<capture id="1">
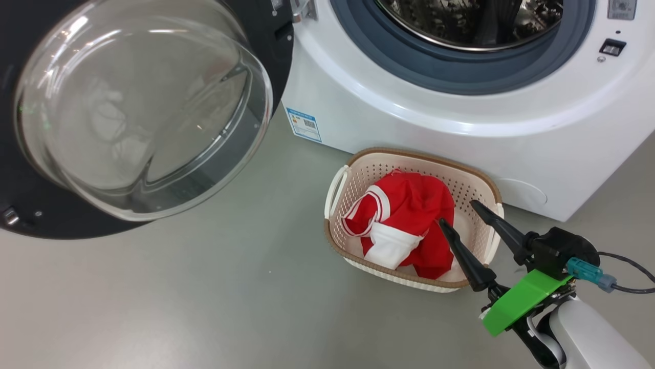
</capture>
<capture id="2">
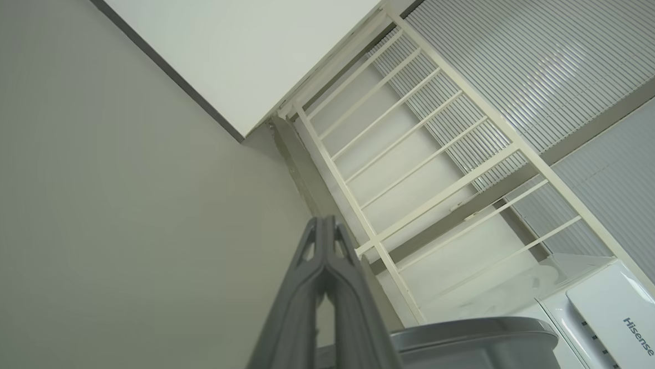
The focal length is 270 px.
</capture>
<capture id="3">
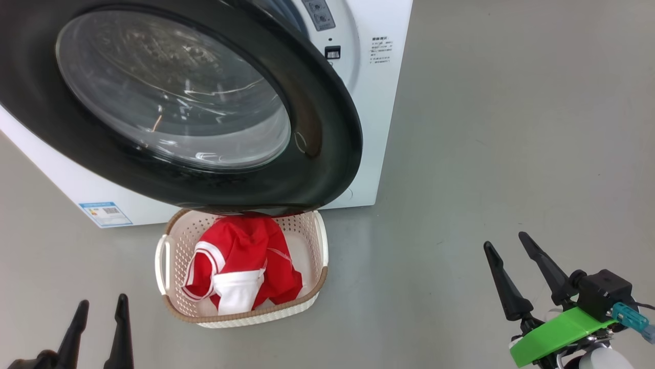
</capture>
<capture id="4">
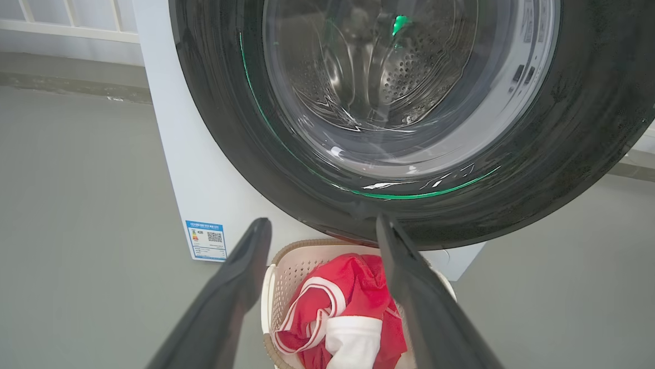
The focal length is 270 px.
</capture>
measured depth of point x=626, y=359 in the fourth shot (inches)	19
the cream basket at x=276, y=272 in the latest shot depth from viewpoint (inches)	17
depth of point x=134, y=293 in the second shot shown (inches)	23
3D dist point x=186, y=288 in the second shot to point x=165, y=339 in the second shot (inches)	5
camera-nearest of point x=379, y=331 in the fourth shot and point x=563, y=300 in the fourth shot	point x=379, y=331 in the fourth shot
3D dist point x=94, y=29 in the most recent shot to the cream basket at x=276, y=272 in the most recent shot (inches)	42
